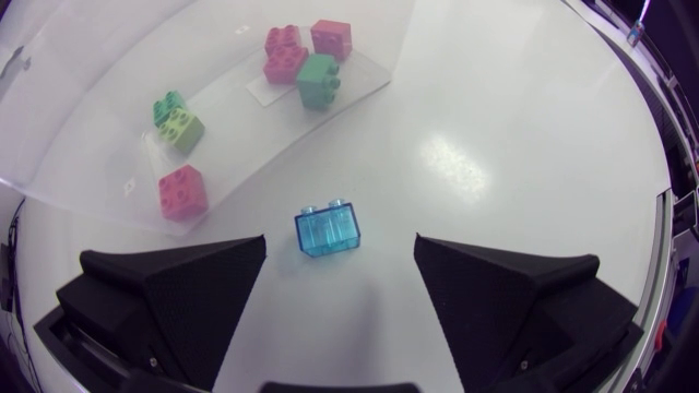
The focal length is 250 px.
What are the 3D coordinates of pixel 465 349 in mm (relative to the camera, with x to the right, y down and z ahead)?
(42, 58, 60)

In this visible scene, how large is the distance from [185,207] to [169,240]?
0.143ft

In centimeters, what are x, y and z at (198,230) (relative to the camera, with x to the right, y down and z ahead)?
(-10.5, 3.9, 16.0)

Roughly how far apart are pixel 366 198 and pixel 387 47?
0.110 metres

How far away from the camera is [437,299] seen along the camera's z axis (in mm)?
84

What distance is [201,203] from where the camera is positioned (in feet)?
0.507

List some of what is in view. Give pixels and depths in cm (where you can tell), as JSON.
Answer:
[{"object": "translucent blue duplo brick", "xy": [330, 229], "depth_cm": 12.5}, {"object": "container", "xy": [109, 164]}]

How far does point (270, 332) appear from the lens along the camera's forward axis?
130 mm

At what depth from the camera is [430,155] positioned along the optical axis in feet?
0.561

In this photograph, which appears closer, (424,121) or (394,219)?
(394,219)

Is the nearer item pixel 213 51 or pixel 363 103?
pixel 213 51

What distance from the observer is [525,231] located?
14.2 centimetres

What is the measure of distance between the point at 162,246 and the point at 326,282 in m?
0.134

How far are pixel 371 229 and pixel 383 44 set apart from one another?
127mm

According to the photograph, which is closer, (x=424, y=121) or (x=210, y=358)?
(x=210, y=358)

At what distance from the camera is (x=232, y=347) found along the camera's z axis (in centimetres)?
12.5

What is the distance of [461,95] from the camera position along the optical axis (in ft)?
0.633

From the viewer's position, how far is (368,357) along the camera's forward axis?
0.395 feet
